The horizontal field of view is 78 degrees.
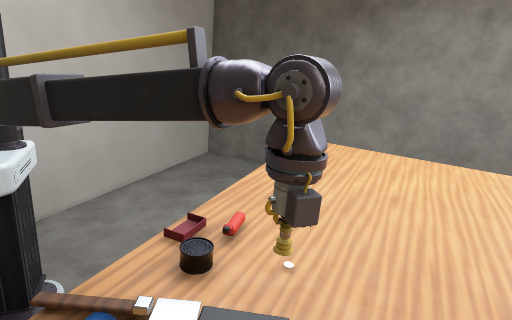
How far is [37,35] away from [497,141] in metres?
3.69

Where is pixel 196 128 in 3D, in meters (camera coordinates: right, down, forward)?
(-0.715, -0.378, 3.830)

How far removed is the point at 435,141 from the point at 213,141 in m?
2.50

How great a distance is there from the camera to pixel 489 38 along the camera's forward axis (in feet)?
8.91

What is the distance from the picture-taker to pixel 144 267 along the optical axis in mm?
664

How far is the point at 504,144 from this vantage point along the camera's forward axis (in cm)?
285.2

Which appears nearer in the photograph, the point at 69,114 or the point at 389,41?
the point at 69,114

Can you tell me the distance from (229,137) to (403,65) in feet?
6.81

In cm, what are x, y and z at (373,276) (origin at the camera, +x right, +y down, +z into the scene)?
(25.9, 25.7, 70.3)

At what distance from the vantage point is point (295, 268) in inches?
27.78

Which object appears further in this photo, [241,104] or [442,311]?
[442,311]

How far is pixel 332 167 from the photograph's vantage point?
143.1cm

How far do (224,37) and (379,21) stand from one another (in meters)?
1.68

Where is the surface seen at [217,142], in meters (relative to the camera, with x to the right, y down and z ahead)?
(-0.493, -0.224, 4.083)

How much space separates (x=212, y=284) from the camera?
2.077ft

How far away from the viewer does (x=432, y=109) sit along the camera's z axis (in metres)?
3.02

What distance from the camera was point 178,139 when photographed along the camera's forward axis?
139.60 inches

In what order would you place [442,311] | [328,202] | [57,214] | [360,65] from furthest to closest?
1. [360,65]
2. [57,214]
3. [328,202]
4. [442,311]

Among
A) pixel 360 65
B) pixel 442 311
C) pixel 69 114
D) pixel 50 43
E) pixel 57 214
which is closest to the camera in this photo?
pixel 69 114

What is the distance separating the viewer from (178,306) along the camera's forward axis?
22.24 inches

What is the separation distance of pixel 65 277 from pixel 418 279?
1764 millimetres

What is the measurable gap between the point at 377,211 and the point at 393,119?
95.53 inches

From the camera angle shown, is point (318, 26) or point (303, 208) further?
point (318, 26)
